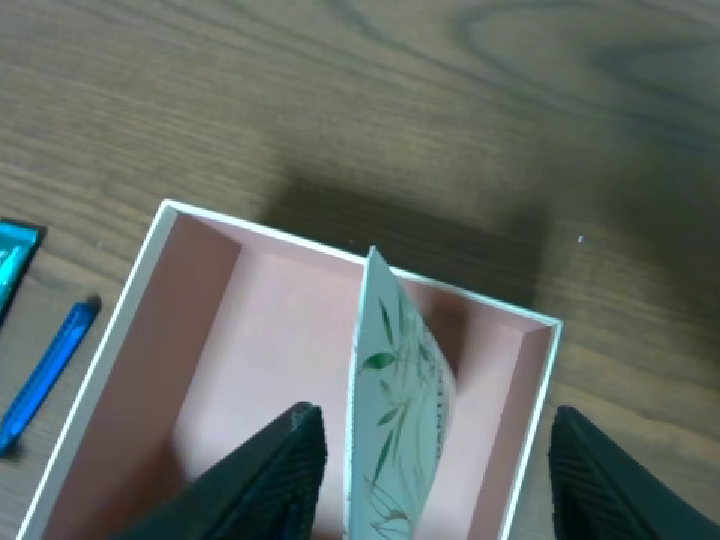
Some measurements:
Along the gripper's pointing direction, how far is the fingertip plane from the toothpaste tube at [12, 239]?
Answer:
Roughly 8.4 in.
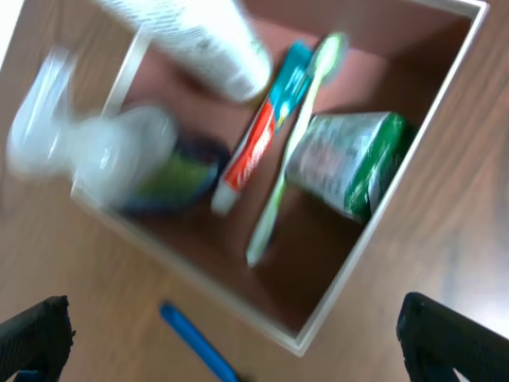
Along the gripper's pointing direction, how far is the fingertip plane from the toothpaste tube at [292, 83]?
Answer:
Roughly 8.3 in.
